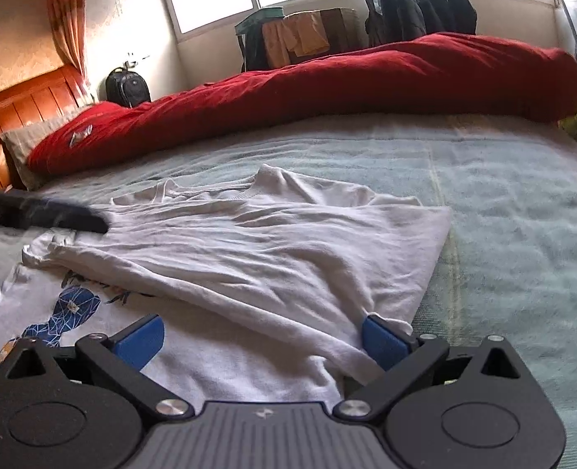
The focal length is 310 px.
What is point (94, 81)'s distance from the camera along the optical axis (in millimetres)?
1531

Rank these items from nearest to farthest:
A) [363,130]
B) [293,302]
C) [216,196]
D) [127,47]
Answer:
[293,302], [216,196], [363,130], [127,47]

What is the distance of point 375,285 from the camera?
161 millimetres

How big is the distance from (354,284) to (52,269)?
320 mm

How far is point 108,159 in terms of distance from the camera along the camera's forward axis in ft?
2.441

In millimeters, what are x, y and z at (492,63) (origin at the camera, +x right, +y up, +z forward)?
(382, 315, 412)

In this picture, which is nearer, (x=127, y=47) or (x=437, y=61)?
(x=437, y=61)

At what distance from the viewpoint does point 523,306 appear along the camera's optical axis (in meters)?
0.137

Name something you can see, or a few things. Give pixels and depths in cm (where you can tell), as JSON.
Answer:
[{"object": "wooden headboard", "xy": [5, 119]}, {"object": "long red duvet", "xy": [358, 85], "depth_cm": 50.0}]

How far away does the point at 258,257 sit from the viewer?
0.193m

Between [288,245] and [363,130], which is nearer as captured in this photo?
[288,245]

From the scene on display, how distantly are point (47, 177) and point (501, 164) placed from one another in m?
1.393

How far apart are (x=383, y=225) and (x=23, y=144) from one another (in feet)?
5.093

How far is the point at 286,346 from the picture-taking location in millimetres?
143

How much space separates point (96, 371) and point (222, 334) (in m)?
0.095

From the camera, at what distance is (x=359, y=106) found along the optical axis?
522 millimetres

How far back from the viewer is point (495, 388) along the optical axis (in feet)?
0.183

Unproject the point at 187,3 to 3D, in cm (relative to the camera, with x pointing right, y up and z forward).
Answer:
(-82.0, 203.0, 203.4)
